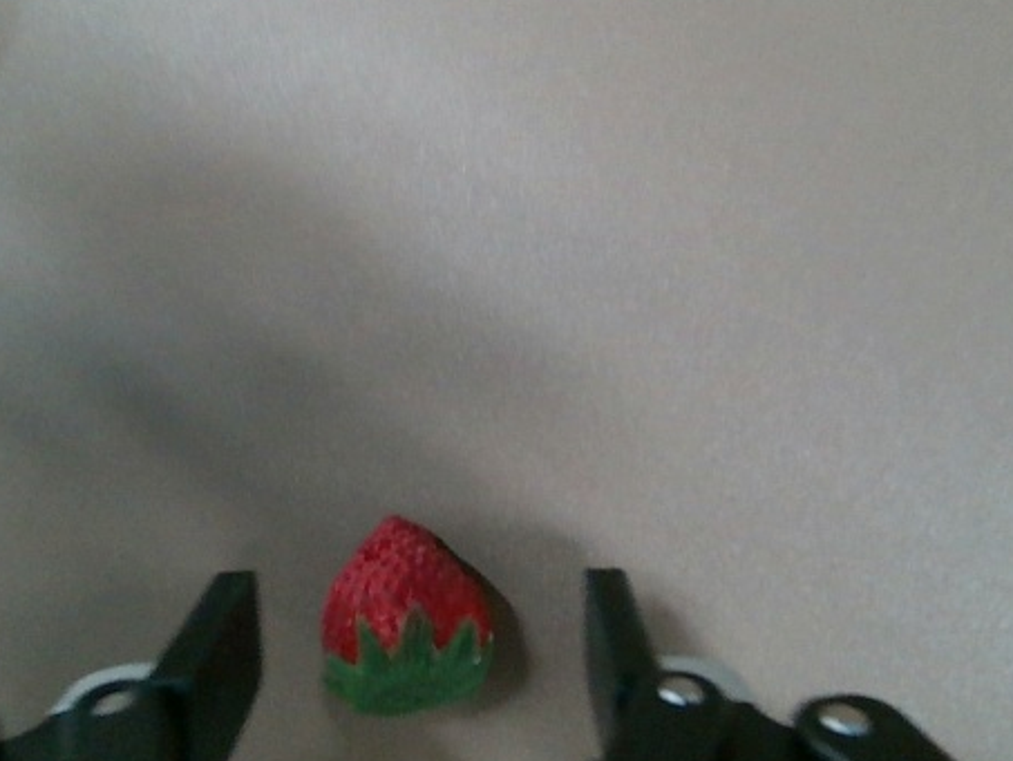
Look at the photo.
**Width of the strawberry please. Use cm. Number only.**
3.3

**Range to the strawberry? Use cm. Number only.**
15.9

